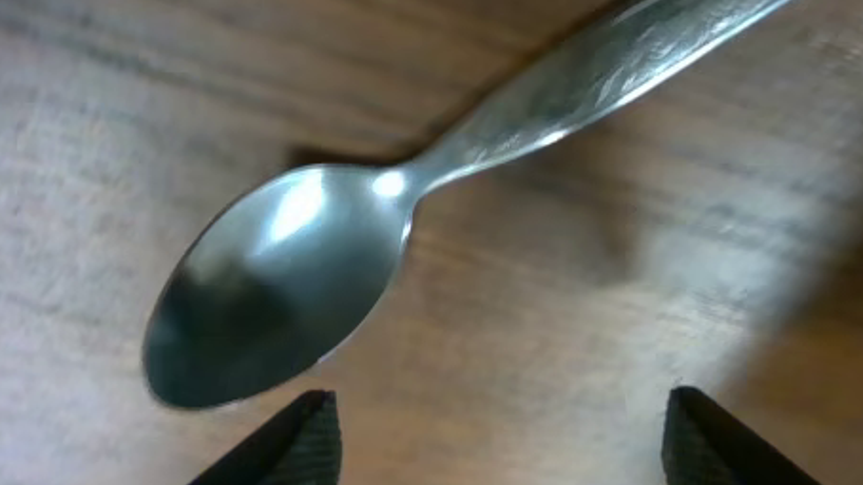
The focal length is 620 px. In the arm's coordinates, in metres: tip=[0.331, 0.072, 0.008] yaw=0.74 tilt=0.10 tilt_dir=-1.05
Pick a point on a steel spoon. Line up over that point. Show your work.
Steel spoon: pixel (282, 276)
Going straight down, the gripper lands at: (504, 331)
Offset right in the picture ~ -0.036 m
Offset up in the picture ~ 0.015 m
Picture right, in the arm's axes = (cos(yaw), sin(yaw)) = (cos(0.74), sin(0.74)) = (0.738, 0.674)
Picture up, in the arm's axes = (-sin(yaw), cos(yaw)) = (-0.674, 0.738)
Move = offset right * picture right + offset up * picture up = -0.036 * (0.738, 0.674) + 0.015 * (-0.674, 0.738) = (-0.037, -0.013) m
Goal = tip + move = (0.331, 0.072) + (-0.037, -0.013) = (0.294, 0.059) m
Length of the move = sqrt((-0.037)**2 + (-0.013)**2) = 0.039 m
Already lined up (within 0.02 m)? 0.039 >= 0.02, so no
